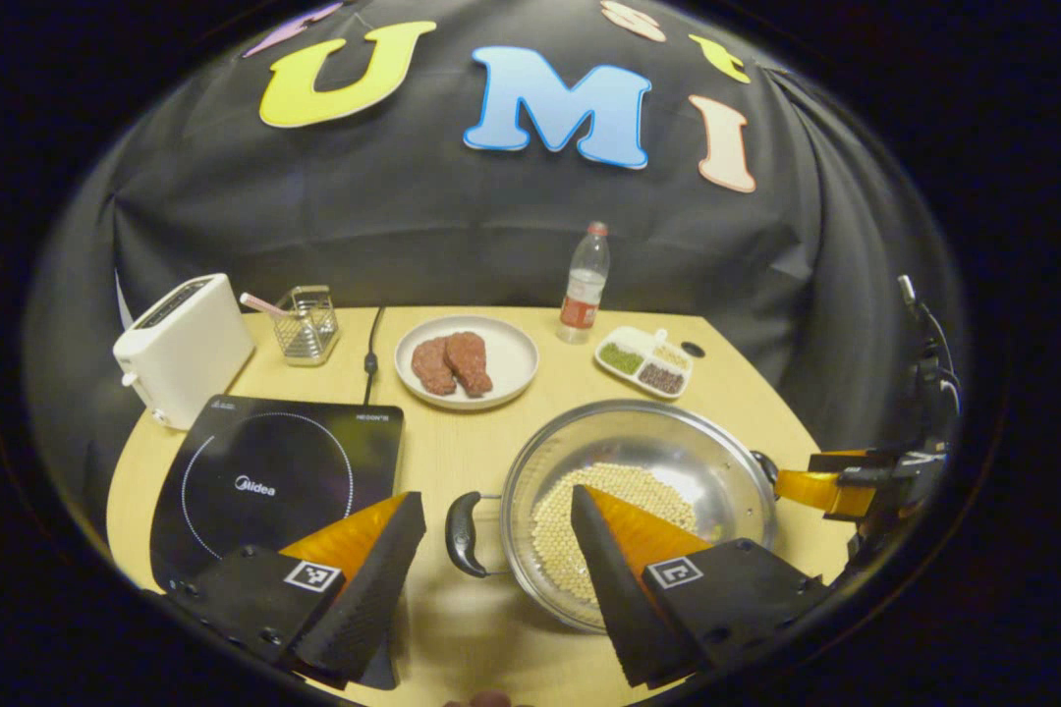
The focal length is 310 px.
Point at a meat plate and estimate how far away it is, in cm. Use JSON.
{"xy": [511, 347], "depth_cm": 48.3}
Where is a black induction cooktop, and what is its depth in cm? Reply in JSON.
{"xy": [283, 462], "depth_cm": 23.7}
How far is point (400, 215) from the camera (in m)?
0.461
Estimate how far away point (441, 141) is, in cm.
37.2
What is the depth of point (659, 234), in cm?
49.5
